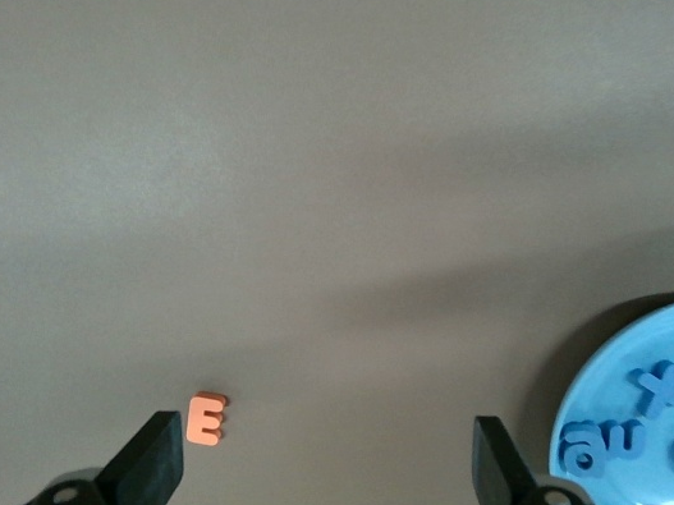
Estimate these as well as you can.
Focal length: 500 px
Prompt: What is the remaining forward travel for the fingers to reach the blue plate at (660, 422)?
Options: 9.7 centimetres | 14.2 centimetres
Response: 14.2 centimetres

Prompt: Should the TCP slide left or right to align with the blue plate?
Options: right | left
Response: right

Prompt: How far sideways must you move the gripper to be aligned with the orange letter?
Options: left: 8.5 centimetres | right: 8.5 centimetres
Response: left: 8.5 centimetres

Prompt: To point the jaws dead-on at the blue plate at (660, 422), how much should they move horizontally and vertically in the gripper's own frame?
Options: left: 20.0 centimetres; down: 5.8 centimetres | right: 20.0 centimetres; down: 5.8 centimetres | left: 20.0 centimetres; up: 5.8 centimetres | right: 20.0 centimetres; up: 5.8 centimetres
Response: right: 20.0 centimetres; down: 5.8 centimetres

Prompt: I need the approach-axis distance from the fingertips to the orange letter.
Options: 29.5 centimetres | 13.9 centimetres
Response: 13.9 centimetres

